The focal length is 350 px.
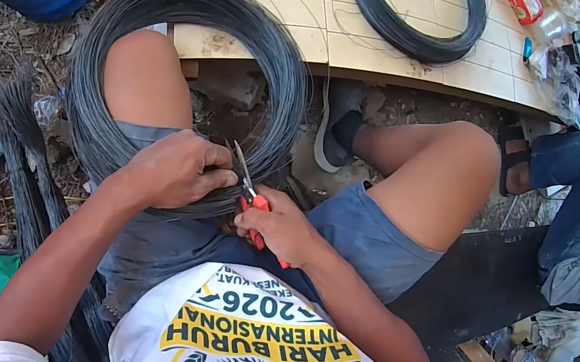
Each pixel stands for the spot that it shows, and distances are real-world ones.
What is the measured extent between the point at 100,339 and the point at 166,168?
390 mm

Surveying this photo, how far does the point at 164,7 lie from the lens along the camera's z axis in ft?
1.467

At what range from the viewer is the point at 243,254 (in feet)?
1.624

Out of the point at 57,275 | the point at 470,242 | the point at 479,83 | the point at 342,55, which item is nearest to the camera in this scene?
the point at 57,275

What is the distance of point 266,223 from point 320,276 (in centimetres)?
9.6

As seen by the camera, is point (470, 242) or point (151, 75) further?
point (470, 242)

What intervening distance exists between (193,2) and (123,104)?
0.202 metres

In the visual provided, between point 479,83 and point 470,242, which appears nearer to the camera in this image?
point 479,83

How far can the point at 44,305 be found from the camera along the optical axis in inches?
9.92

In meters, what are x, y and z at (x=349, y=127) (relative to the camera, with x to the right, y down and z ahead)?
(0.137, -0.120, 0.764)

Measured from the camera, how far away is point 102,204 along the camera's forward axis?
308 mm

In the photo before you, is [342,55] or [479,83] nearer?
[342,55]

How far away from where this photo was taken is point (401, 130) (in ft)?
1.791

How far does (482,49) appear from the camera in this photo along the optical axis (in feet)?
2.128

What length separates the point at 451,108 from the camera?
98.0 centimetres

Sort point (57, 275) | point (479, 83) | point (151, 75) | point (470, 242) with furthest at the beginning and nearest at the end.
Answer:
point (470, 242), point (479, 83), point (151, 75), point (57, 275)

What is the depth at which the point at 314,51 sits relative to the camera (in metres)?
0.537

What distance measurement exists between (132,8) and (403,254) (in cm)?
49.0

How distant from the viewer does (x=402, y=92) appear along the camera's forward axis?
92.5 centimetres

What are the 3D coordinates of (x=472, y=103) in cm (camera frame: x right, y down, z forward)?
(61.0, -25.2, 100.4)

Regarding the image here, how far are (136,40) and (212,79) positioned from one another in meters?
0.315

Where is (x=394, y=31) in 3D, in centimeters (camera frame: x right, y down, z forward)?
(19.7, -26.4, 56.0)

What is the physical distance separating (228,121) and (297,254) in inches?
18.84
